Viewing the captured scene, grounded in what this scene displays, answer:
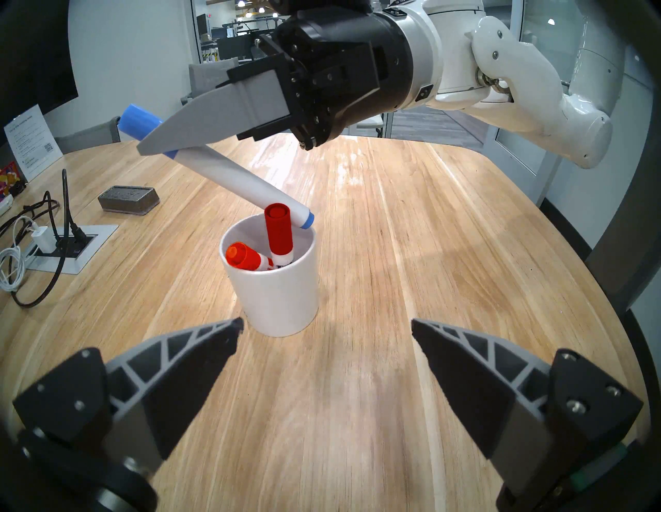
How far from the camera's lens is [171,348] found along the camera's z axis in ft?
0.25

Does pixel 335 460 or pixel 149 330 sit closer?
pixel 335 460

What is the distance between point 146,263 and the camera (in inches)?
12.84

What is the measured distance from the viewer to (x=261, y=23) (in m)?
4.13

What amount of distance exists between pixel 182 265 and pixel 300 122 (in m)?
0.27

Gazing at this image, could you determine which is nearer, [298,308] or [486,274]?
[298,308]

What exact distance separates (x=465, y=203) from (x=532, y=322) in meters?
0.25

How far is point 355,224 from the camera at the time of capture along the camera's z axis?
0.39m

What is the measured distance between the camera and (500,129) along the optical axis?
2.17m

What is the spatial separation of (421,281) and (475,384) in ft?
0.81

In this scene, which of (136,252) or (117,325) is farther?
(136,252)

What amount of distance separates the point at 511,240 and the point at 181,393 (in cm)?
44.8

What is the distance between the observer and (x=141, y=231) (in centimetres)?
38.1

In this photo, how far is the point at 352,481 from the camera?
16.1cm

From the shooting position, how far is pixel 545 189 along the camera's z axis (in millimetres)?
1615

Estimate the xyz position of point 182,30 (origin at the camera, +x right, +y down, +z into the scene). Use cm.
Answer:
(-125.5, -191.2, 169.3)

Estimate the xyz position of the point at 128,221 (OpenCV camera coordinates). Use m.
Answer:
(-0.356, -0.058, 0.402)
